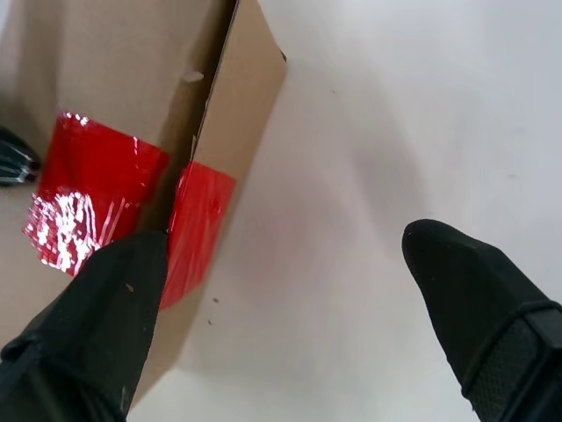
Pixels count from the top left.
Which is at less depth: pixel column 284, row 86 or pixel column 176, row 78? Between pixel column 284, row 86 and pixel column 176, row 78, the one that comes first in depth is pixel column 176, row 78.
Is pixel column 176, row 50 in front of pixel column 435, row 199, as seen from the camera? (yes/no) yes
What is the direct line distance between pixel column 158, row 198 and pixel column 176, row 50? Measured point to point, pixel column 158, row 198 and pixel column 176, row 50 are 0.04 metres apart.
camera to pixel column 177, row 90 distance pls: The image puts pixel column 177, row 90 at a depth of 0.10 metres.
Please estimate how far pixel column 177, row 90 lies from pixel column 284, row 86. The segment joining pixel column 177, row 90 and pixel column 284, row 86 has a length of 0.07 metres.
